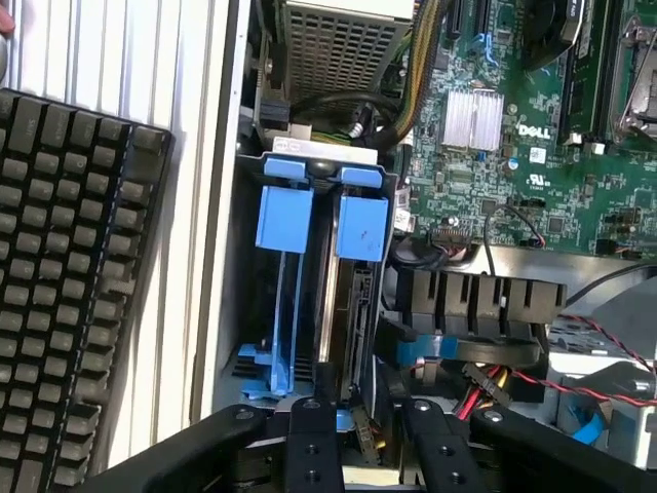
> Out of the point at (x=233, y=156) and the disk at (x=355, y=303), which is closer in?
The point at (x=233, y=156), by the look of it.
> Of the point at (x=33, y=325) and the point at (x=316, y=235), which is a longer way from the camera?
My answer is the point at (x=33, y=325).
> Which is closer: the point at (x=423, y=76), the point at (x=296, y=476)?
I'd say the point at (x=296, y=476).
> i need the depth for the point at (x=487, y=42)
Answer in centimetres.
Depth: 29.7 centimeters.
> The point at (x=526, y=357) — depth, in centimetres?
It's about 20.5 centimeters away.
> Roughly how far is the disk at (x=355, y=303) from the point at (x=296, y=476) in the actual scene, in centimetres?
My estimate is 10.9 centimeters.
> How distant is the point at (x=487, y=42) from the point at (x=316, y=235), in centimetres?
21.6 centimeters or so.
